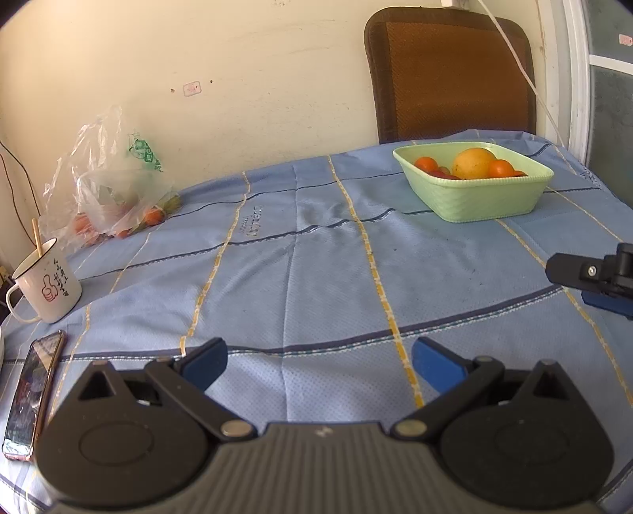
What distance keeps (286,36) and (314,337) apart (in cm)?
48.8

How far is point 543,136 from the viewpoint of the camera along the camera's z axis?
0.494 metres

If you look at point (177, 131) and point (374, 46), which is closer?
point (374, 46)

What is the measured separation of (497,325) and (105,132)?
0.643 m

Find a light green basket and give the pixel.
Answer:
(479, 198)

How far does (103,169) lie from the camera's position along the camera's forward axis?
405mm

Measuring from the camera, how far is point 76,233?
1.409ft

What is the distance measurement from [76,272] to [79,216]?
5.36 inches

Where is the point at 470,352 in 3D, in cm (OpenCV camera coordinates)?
(9.4, 5.2, 16.8)

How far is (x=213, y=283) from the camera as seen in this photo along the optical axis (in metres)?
0.271

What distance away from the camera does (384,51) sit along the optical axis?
0.389 meters

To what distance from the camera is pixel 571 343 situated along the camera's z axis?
0.490 feet

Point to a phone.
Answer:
[32, 392]

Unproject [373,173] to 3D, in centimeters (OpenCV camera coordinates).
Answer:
(8.4, -16.5, 47.1)

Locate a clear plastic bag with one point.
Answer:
[107,186]

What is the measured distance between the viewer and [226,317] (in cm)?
23.1

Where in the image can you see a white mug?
[46, 287]

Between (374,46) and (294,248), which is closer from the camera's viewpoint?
(294,248)

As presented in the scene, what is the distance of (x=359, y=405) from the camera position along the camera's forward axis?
0.154 metres

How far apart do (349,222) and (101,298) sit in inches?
11.85
